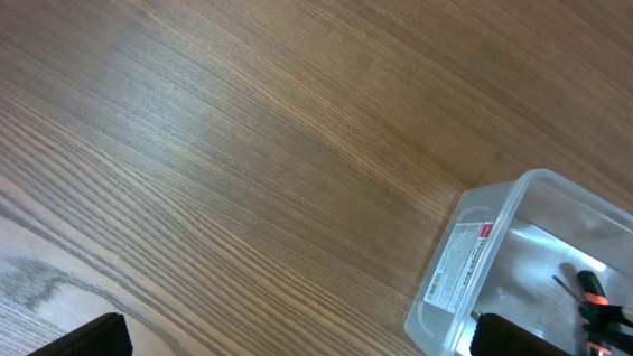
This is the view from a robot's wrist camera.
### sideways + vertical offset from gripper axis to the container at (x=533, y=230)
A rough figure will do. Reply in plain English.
It's 24 cm right and 12 cm down.

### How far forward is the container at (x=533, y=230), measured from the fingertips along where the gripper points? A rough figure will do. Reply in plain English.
Roughly 26 cm ahead of the tips.

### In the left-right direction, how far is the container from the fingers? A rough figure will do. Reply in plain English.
Looks like 24 cm right.

